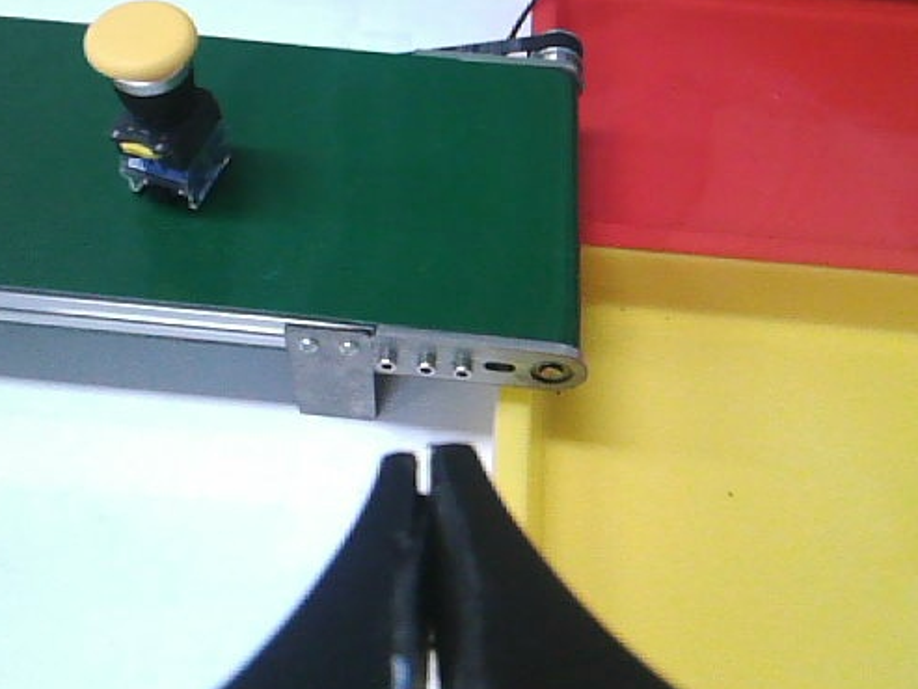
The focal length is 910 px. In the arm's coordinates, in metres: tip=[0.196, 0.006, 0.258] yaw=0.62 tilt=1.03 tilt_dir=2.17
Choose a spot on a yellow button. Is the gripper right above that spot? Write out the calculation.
Yellow button: at (142, 40)
Going straight down, the gripper lands: below the image
Offset right in the image ≈ -0.094 m
Offset up in the image ≈ 0.207 m
Image right, in the arm's axes = (cos(yaw), sin(yaw)) = (cos(0.62), sin(0.62)) = (0.814, 0.581)
Image up, in the arm's axes = (-sin(yaw), cos(yaw)) = (-0.581, 0.814)
Move = offset right × image right + offset up × image up = -0.094 × (0.814, 0.581) + 0.207 × (-0.581, 0.814) = (-0.197, 0.114) m
New position = tip + move = (0.196, 0.006) + (-0.197, 0.114) = (-0.001, 0.120) m
Length of the move = √((-0.197)² + 0.114²) = 0.228 m
Lined up (within 0.02 m)? 0.228 ≥ 0.02, so no
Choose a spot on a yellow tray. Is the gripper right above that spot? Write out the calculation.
Yellow tray: at (775, 486)
Going straight down, the gripper lands: below the image
Offset right in the image ≈ 0.146 m
Offset up in the image ≈ 0.120 m
Image right, in the arm's axes = (cos(yaw), sin(yaw)) = (cos(0.62), sin(0.62)) = (0.814, 0.581)
Image up, in the arm's axes = (-sin(yaw), cos(yaw)) = (-0.581, 0.814)
Move = offset right × image right + offset up × image up = 0.146 × (0.814, 0.581) + 0.120 × (-0.581, 0.814) = (0.049, 0.183) m
New position = tip + move = (0.196, 0.006) + (0.049, 0.183) = (0.245, 0.189) m
Length of the move = √(0.049² + 0.183²) = 0.189 m
Lined up (within 0.02 m)? 0.189 ≥ 0.02, so no
